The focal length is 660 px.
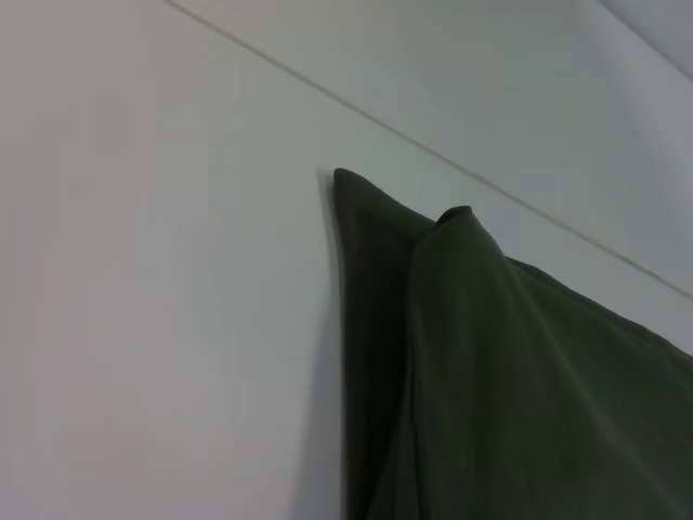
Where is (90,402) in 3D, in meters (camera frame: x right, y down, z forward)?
(-0.068, 0.038, 0.183)

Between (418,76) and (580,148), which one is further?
(580,148)

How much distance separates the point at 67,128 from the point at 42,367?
0.093m

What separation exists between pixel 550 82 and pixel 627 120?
0.129 meters

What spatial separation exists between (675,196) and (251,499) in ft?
1.864

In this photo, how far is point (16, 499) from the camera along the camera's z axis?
0.159 metres

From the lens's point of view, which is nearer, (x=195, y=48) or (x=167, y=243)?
(x=167, y=243)

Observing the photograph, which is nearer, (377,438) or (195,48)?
(377,438)

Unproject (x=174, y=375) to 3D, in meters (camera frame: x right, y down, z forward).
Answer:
(-0.050, 0.034, 0.202)

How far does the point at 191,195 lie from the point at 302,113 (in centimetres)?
9.9

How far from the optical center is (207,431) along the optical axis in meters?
0.198

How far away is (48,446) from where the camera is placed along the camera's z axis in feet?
0.556

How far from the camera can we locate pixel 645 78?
842 mm

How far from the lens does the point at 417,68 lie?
43.9 centimetres

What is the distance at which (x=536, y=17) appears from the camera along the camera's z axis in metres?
0.695

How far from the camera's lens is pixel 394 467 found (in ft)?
0.778

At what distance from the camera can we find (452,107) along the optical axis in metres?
0.438
